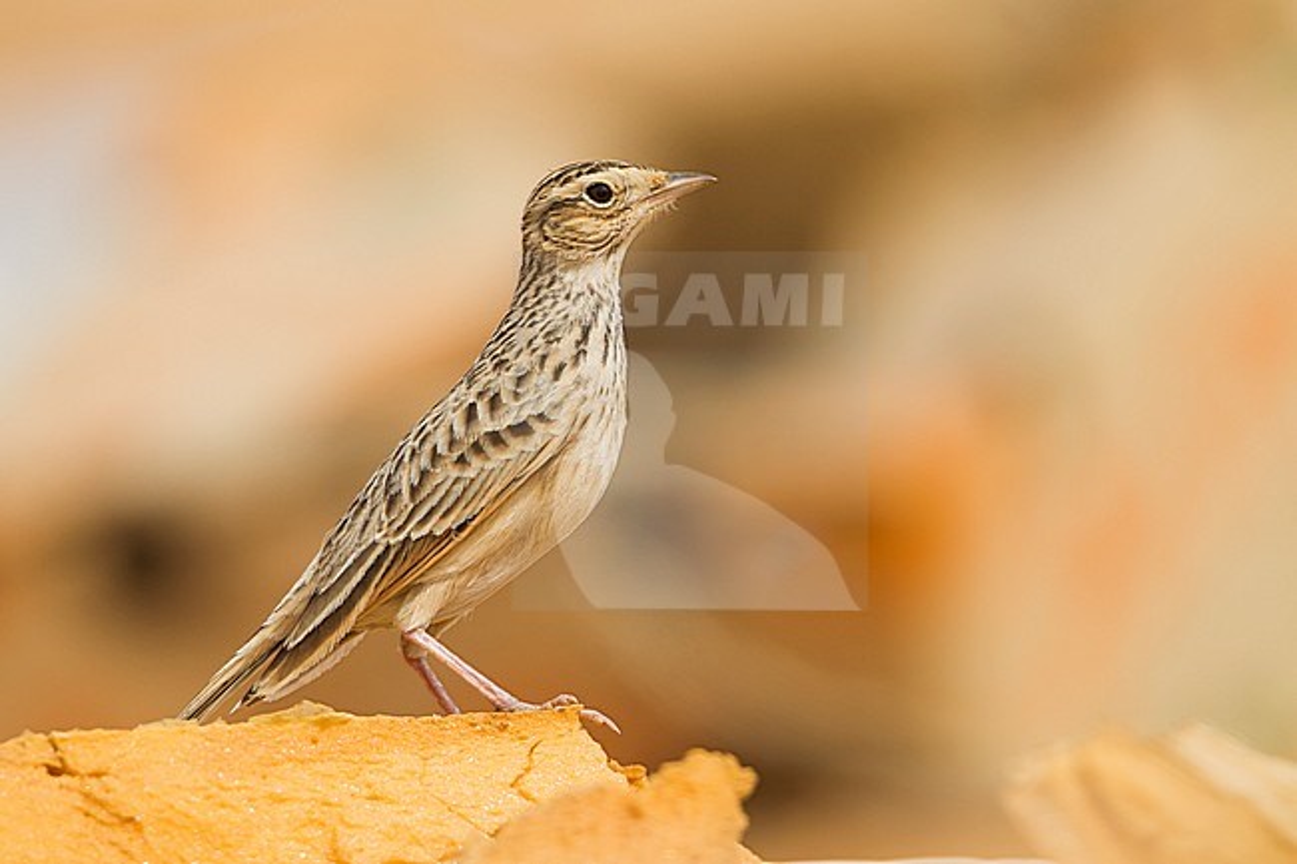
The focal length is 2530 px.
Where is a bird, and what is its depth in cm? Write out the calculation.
Location: (479, 459)
Edges: (208, 719), (671, 172)
Span in pixels = √((671 − 208)² + (719 − 172)²) = 717 px
Real span ≈ 14.8 cm
Distance = focal length × real span ÷ span in pixels = 2530 × 14.8 ÷ 717 = 52.2 cm
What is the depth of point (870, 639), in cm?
58.4
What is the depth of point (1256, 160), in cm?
60.1
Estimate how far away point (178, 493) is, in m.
0.576
